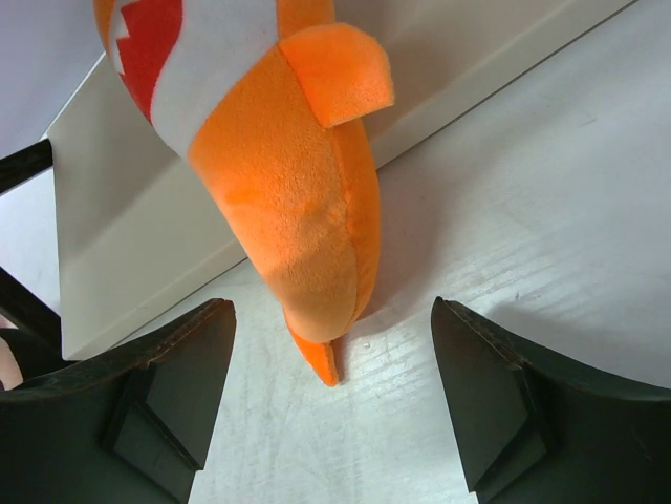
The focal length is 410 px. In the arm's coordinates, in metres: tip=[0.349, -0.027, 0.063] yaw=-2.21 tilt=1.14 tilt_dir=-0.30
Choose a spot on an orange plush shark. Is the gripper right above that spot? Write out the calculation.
Orange plush shark: at (257, 88)
Where the gripper would land: (358, 304)
Offset right in the picture ≈ -0.007 m
Offset up in the picture ≈ 0.071 m
Picture right, in the arm's axes = (cos(yaw), sin(yaw)) = (cos(-2.21), sin(-2.21)) = (-0.597, -0.803)
Picture up, in the arm's axes = (-sin(yaw), cos(yaw)) = (0.803, -0.597)
Move = offset right × picture right + offset up × picture up = -0.007 × (-0.597, -0.803) + 0.071 × (0.803, -0.597) = (0.061, -0.037) m
New position = tip + move = (0.349, -0.027) + (0.061, -0.037) = (0.410, -0.064) m
Distance to move = √(0.061² + (-0.037)²) = 0.071 m
Lined up (within 0.02 m)? 0.071 ≥ 0.02, so no
